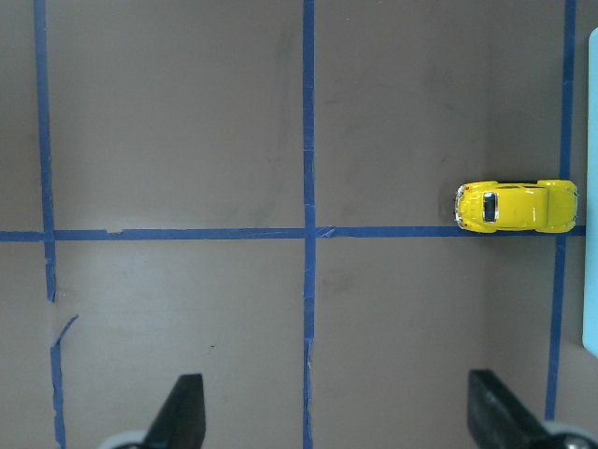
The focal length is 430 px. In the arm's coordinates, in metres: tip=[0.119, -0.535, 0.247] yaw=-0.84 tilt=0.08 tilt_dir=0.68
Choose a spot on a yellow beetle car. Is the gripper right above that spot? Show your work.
Yellow beetle car: at (489, 206)
Spot straight below the gripper: (313, 276)
Error right in the image ≈ 0.151 m
Error up in the image ≈ 0.063 m
Image right, in the arm's axes = (cos(yaw), sin(yaw)) = (cos(-0.84), sin(-0.84)) = (0.667, -0.745)
Image up, in the arm's axes = (-sin(yaw), cos(yaw)) = (0.745, 0.667)
Move = error right * image right + error up * image up = 0.151 * (0.667, -0.745) + 0.063 * (0.745, 0.667) = (0.148, -0.070) m
Goal = tip + move = (0.119, -0.535) + (0.148, -0.070) = (0.267, -0.605) m
Distance to move = sqrt(0.148^2 + (-0.070)^2) = 0.164 m
Lined up (within 0.02 m)? 0.164 >= 0.02, so no
